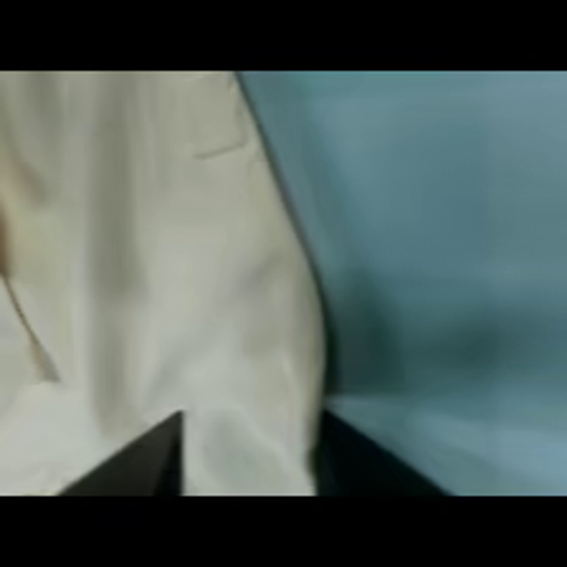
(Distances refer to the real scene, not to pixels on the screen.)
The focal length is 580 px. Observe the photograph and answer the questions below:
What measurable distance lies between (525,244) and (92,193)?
11.5 centimetres

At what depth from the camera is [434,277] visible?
5.27 inches

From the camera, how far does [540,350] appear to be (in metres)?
0.13

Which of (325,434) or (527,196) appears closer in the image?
(527,196)

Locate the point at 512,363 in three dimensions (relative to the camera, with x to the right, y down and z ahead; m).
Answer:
(0.063, 0.011, 0.137)

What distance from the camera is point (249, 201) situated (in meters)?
0.14

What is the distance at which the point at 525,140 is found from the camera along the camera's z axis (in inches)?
4.32

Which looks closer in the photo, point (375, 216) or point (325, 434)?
point (375, 216)

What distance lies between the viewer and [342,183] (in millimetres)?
132

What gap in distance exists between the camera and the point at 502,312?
131 millimetres

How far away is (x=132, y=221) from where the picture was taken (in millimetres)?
167

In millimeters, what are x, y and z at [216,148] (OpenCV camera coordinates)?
(-7, -41, 143)

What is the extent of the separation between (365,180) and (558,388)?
0.07 meters

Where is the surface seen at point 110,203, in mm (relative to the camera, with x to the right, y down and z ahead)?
(-39, -32, 168)

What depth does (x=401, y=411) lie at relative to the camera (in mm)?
160

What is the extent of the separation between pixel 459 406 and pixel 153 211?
0.319ft

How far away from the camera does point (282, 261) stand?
0.484 ft

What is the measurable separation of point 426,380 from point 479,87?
7.2 cm

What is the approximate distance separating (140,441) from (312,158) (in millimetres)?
90

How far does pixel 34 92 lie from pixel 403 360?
0.13m
